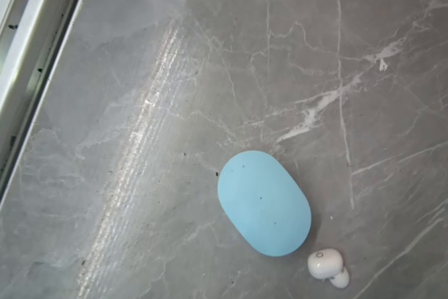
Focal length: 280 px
Where in the image do you see a closed blue charging case, and how far from the camera (in inches)?
Answer:
[265, 202], 6 inches
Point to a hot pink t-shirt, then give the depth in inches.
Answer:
I don't see a hot pink t-shirt.
Point to the tabletop, then give the depth in inches.
Answer:
[430, 57], 7 inches
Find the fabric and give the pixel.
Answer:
No fabric in view, so I can't say.
